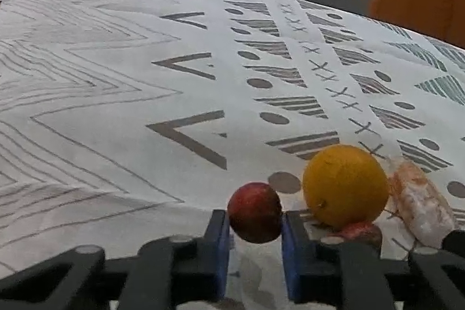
**Which is nearer the right edge of the frame, the small dark red fruit at pixel [254, 212] or the peeled citrus segment at pixel [423, 205]? Return JSON.**
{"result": "the peeled citrus segment"}

**In standard image pixel coordinates, would the check x(the small dark red fruit at pixel [254, 212]) > x(the peeled citrus segment at pixel [423, 205]) pass? Return JSON.**
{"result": "no"}

